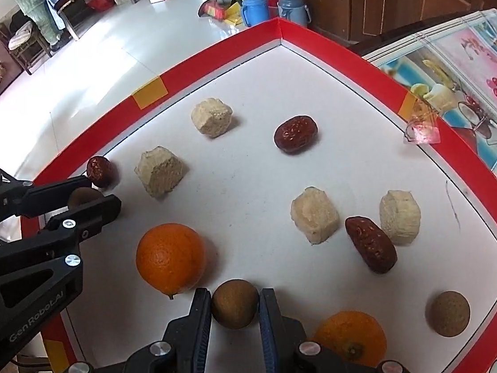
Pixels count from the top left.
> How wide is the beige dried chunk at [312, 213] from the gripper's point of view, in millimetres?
Around 25 millimeters, I'd say.
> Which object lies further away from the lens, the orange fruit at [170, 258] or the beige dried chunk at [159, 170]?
The beige dried chunk is farther.
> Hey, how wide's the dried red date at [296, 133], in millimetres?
Something like 18 millimeters.
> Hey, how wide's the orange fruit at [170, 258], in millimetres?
I'd estimate 32 millimeters.
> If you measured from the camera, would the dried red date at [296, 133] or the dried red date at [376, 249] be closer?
That would be the dried red date at [376, 249].
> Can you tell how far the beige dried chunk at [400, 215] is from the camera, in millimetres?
About 111 millimeters from the camera.
